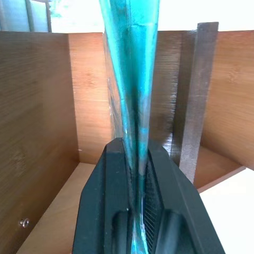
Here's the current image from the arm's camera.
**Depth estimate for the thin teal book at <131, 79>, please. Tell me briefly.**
It's about 69 mm away.

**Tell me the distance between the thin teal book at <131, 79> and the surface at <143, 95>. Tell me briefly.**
About 7 mm apart.

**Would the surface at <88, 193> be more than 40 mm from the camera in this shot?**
Yes

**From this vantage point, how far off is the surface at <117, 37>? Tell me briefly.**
It's roughly 67 mm from the lens.

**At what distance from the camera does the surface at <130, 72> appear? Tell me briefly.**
Depth: 69 mm.

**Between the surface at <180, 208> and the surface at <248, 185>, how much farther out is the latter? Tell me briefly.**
Roughly 295 mm.

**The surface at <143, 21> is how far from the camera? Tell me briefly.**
It's 64 mm away.

